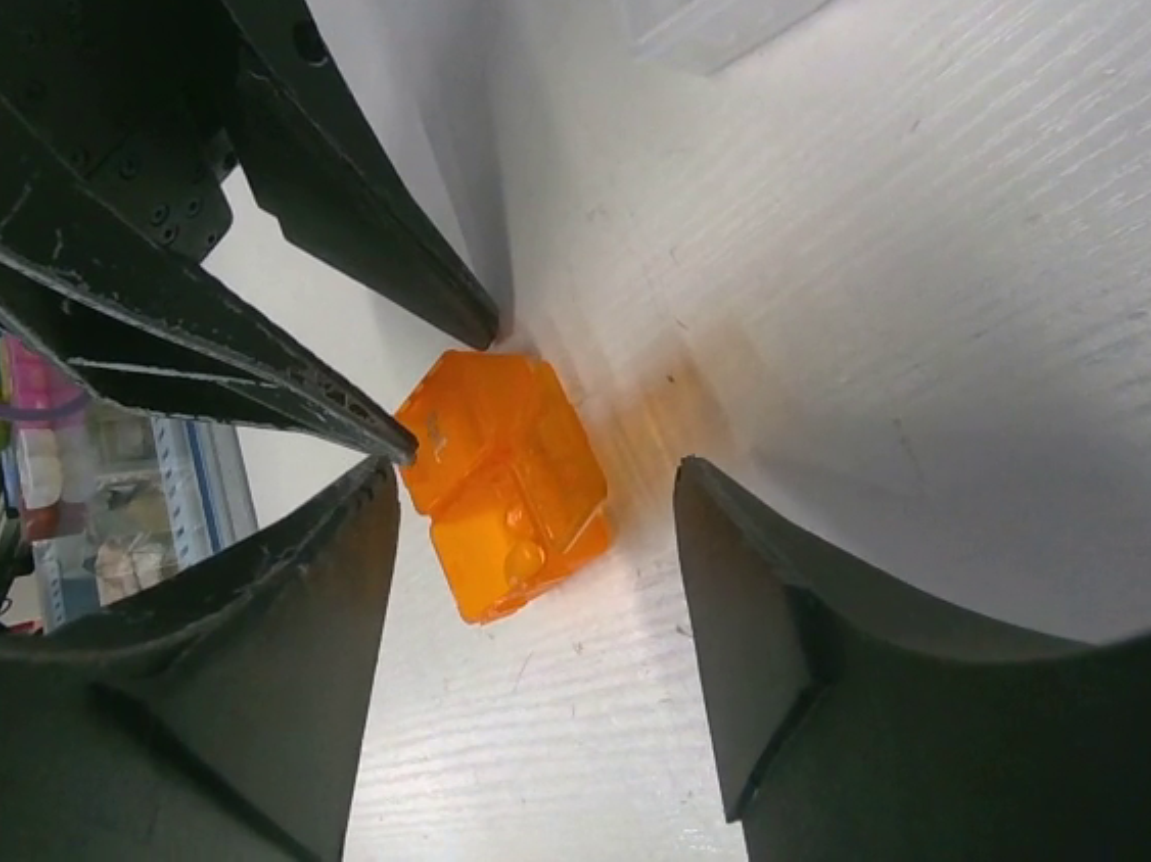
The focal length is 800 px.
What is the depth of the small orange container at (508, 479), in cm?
18.3
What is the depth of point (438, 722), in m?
0.242
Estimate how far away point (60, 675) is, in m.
0.045
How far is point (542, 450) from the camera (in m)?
0.180
